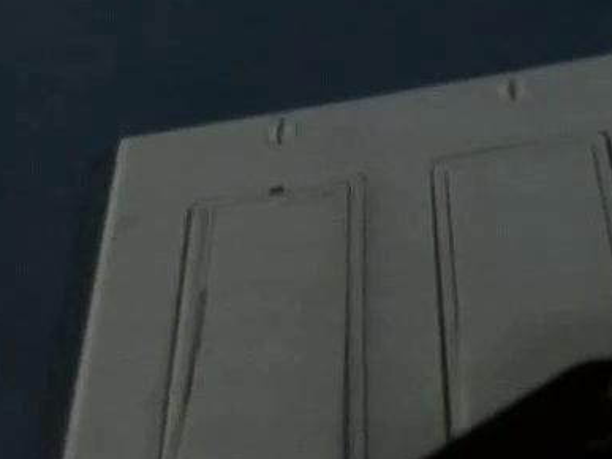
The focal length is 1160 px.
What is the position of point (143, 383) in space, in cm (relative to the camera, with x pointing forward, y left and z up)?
(20.8, 2.6, -2.6)

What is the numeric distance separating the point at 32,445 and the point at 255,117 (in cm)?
7.5

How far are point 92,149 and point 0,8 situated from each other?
2.45 inches

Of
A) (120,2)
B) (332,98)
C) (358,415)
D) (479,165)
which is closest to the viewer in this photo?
(358,415)

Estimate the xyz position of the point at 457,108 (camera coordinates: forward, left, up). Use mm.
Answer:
(226, -29, 24)

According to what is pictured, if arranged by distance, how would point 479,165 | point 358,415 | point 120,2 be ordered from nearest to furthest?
point 358,415 → point 479,165 → point 120,2

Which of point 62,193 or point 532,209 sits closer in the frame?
point 532,209

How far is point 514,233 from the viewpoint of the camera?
0.663 feet

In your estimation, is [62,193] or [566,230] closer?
[566,230]

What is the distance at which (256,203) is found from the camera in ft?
0.740

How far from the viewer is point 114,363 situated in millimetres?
213

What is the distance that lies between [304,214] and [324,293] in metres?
0.020

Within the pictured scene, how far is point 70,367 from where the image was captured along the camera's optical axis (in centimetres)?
22.1

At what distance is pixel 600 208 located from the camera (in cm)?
20.0

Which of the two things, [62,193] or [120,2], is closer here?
[62,193]

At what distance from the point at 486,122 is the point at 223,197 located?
52 millimetres

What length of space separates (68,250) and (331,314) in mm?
61

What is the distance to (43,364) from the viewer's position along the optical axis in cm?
22.4

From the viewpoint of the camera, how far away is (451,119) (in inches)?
8.84

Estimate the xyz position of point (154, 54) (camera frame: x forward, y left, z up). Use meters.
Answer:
(0.269, 0.032, 0.039)

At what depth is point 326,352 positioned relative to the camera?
199 millimetres

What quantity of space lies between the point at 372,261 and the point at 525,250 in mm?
27

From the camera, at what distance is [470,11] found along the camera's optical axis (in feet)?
0.807
